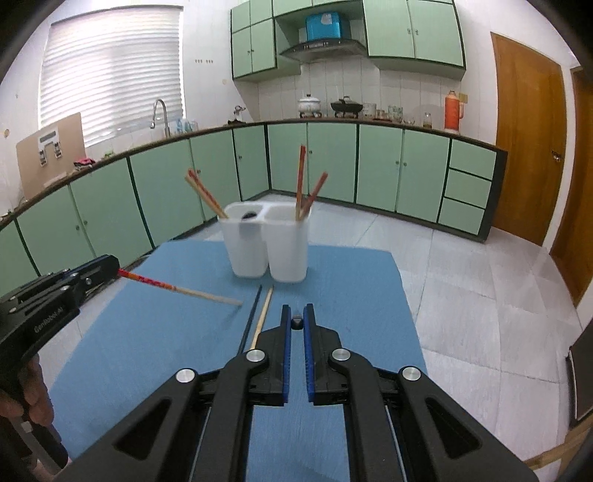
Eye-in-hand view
**Estimate how far the spot at (331, 239) lies from the spot at (341, 439) in the physical scene. I need it in meters. Return JSON.**
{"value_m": 1.399}

**From where this photo was taken, how far away is the spot at (314, 183) in meters? Return JSON.**
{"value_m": 2.068}

**Next, the distance between the spot at (314, 183) and the spot at (122, 181). I need it in meters. Return JSON.**
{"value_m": 1.621}

**ok so the spot at (331, 239) and the spot at (235, 323), which one is further away from the camera in this shot
Return JSON.**
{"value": "spot at (331, 239)"}

**The spot at (316, 235) is how far from the camera in meters? Return JSON.**
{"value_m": 1.577}

